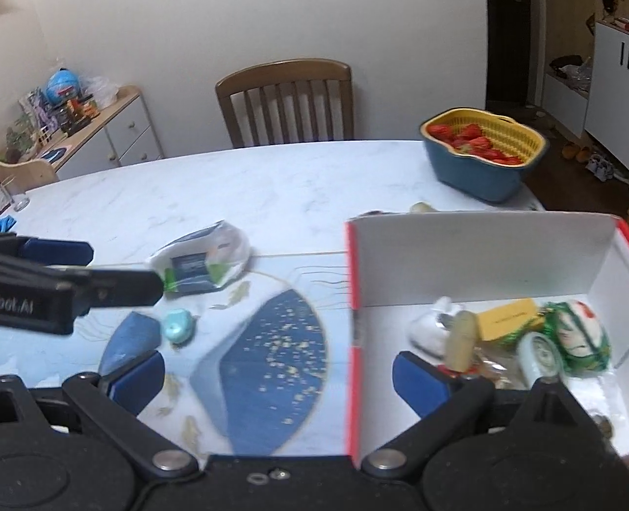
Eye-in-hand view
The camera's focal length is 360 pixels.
> Could you tell me how far apart pixel [102, 77] and pixel [568, 138] really are?
Measured in 3D, the distance from pixel [102, 77] to pixel [568, 138] is 290.7 centimeters.
> Is pixel [201, 69] more in the foreground than pixel [515, 175]?
No
> Which is the closer of the two, pixel [170, 196] or pixel [389, 336]?
Weighing pixel [170, 196] against pixel [389, 336] for camera distance, the nearer is pixel [389, 336].
> Can you tell how far pixel [568, 138] is from the camera?
Looking through the camera, pixel [568, 138] is about 214.2 centimeters away.
> Now find how far pixel [170, 196] is from pixel [389, 336].
Pixel [389, 336] and pixel [170, 196] sit about 43.8 centimeters from each other.
> What distance separates pixel [201, 69] from pixel [515, 175]?
Pixel [201, 69] and pixel [515, 175] are 114.6 centimeters apart.
> Tell me the distance from the viewpoint to pixel [102, 77].
Along the camera's viewing axis, pixel [102, 77] is 109.4 centimeters out.
> What's the distance from my viewpoint to pixel [237, 22]?
The distance from the camera to pixel [237, 22] comes out to 104.6 centimeters.
